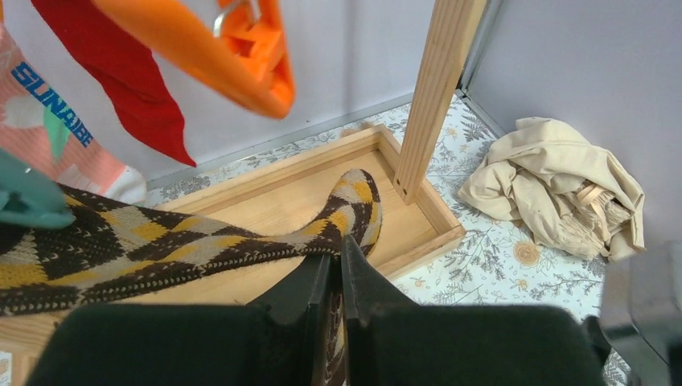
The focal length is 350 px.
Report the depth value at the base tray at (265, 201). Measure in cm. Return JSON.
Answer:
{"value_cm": 56.1}
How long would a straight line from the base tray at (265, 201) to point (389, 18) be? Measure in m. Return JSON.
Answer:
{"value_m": 0.364}
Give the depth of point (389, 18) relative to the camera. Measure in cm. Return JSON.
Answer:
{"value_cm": 56.9}
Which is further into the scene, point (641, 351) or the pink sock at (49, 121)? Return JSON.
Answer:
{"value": "pink sock at (49, 121)"}
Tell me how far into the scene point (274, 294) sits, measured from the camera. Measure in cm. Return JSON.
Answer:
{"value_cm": 8.2}
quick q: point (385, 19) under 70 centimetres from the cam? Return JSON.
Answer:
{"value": true}
